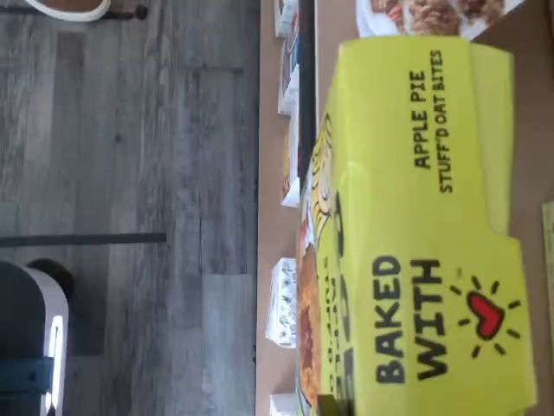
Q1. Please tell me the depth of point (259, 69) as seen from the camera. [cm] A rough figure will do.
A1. 102

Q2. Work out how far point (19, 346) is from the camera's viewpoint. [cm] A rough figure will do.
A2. 62

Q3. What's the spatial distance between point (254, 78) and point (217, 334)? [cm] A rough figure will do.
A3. 52

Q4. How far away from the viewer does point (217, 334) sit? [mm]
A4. 971

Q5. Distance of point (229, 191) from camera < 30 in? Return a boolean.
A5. false

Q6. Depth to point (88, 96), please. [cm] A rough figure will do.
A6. 104

